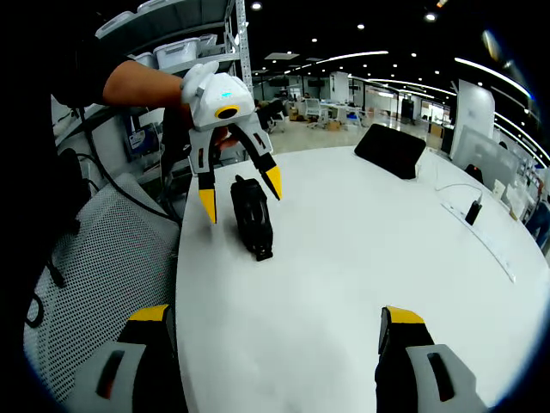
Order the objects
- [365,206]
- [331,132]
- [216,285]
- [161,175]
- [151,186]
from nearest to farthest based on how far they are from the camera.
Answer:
[216,285] < [365,206] < [161,175] < [151,186] < [331,132]

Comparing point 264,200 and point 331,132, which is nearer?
point 264,200

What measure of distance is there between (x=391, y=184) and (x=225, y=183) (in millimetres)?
423

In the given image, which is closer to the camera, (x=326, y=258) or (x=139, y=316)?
(x=139, y=316)

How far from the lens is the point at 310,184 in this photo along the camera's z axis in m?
0.402

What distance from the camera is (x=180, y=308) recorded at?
18.9 centimetres

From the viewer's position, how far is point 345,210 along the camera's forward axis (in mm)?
319

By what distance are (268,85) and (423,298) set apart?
5973mm

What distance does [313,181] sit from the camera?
1.344 feet

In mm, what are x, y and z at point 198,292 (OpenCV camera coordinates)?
(-104, 97, 210)

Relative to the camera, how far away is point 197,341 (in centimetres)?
15.6

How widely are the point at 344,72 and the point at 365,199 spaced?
5864mm

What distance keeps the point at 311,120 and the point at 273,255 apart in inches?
173.09

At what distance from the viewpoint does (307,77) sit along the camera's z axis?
4380 millimetres

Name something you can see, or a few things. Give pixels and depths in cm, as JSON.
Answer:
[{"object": "tape measure", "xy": [253, 215], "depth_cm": 23.8}]

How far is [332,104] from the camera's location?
3728 mm

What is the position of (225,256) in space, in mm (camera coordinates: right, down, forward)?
(-76, 57, 257)

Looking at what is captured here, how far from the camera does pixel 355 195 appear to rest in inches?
14.01
